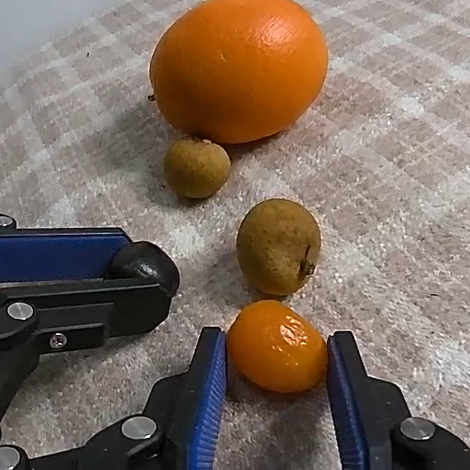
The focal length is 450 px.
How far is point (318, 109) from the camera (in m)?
0.200
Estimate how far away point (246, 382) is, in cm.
12.8
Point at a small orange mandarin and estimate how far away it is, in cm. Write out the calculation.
Location: (277, 347)
Endpoints: (234, 319), (320, 380)
Size in pixels = √((320 − 234)² + (380 − 319)²) = 105 px
Real size ≈ 2.8 cm
Depth = focal length × real size ÷ size in pixels = 450 × 2.8 ÷ 105 = 12.0 cm
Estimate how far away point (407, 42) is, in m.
0.224
